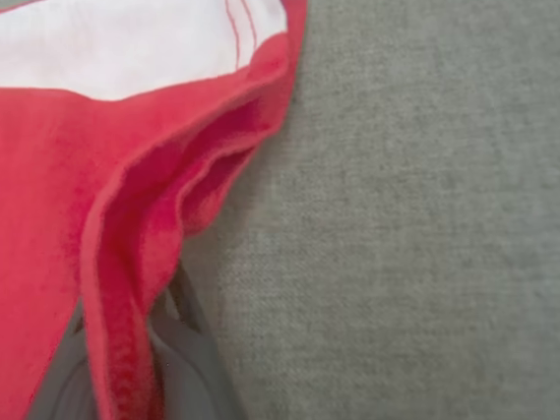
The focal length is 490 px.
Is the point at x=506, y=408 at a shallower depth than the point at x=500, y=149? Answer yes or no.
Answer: Yes
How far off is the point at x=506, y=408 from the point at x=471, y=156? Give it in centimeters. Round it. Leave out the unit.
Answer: 5
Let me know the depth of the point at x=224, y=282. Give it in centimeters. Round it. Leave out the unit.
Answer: 11
